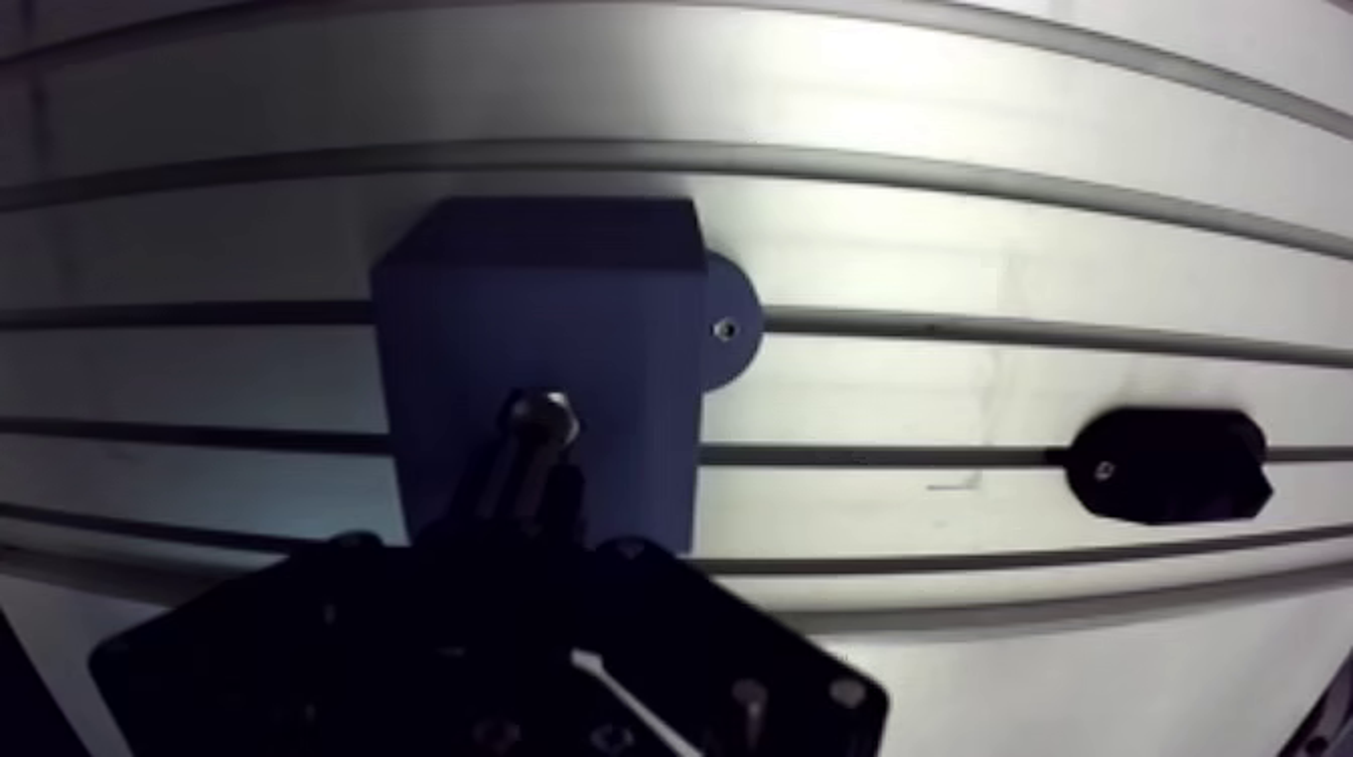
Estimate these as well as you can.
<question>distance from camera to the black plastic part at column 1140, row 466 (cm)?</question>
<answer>25cm.</answer>
